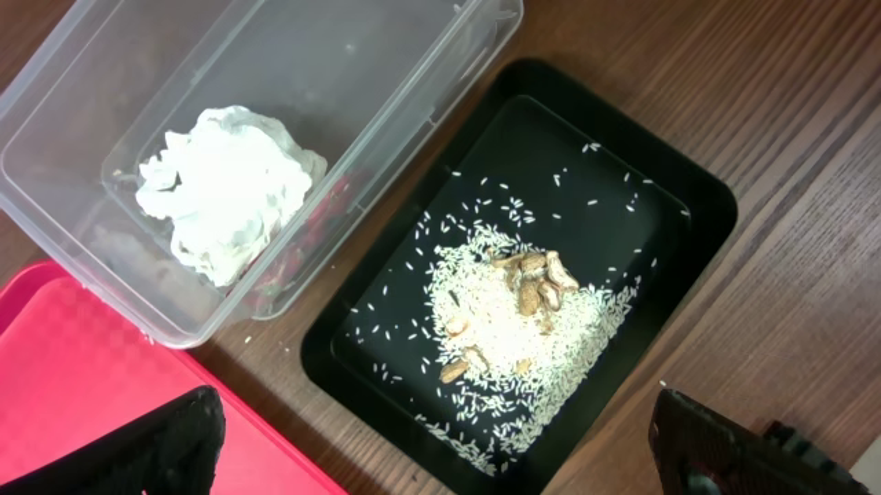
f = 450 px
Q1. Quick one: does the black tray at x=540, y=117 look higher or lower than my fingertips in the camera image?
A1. higher

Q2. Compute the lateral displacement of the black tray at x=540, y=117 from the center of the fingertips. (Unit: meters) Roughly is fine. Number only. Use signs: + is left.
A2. -0.08

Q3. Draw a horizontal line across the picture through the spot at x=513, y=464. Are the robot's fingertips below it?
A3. no

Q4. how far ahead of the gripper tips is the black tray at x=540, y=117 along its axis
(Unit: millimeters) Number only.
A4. 275

